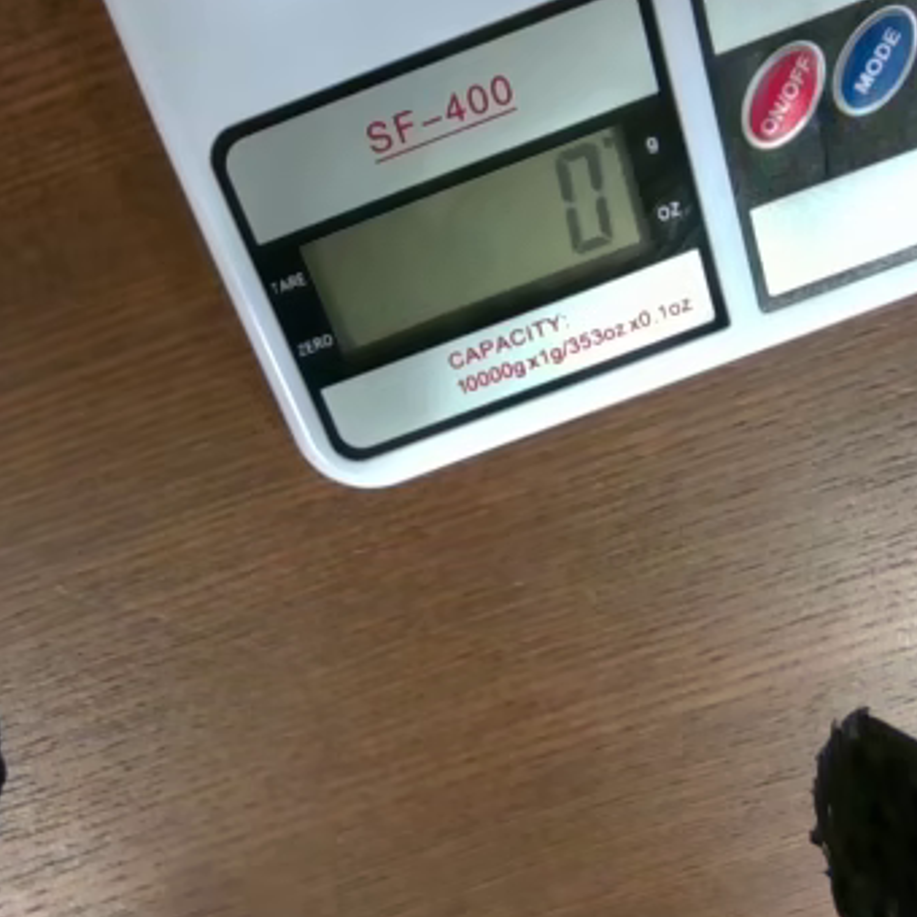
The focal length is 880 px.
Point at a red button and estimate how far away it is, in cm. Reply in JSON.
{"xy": [786, 90], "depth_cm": 13.3}
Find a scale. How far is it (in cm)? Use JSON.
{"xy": [565, 173], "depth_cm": 13.6}
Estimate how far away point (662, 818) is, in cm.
18.4
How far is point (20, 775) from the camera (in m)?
0.18
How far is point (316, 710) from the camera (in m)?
0.18
